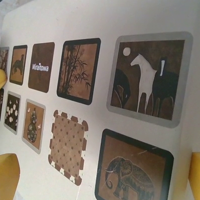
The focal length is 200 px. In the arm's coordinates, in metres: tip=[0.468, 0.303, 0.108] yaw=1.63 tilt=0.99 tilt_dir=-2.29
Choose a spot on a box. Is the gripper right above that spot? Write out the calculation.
Box: at (106, 22)
Going straight down, the gripper lands at: (111, 161)
Offset right in the image ~ 0.000 m
Offset up in the image ~ 0.073 m
Image right, in the arm's axes = (cos(yaw), sin(yaw)) = (cos(1.63), sin(1.63)) = (-0.059, 0.998)
Image up, in the arm's axes = (-sin(yaw), cos(yaw)) = (-0.998, -0.059)
Move = offset right * image right + offset up * image up = 0.000 * (-0.059, 0.998) + 0.073 * (-0.998, -0.059) = (-0.073, -0.004) m
New position = tip + move = (0.468, 0.303) + (-0.073, -0.004) = (0.395, 0.299) m
Distance to move = sqrt((-0.073)**2 + (-0.004)**2) = 0.073 m
Lined up (within 0.02 m)? 0.073 >= 0.02, so no
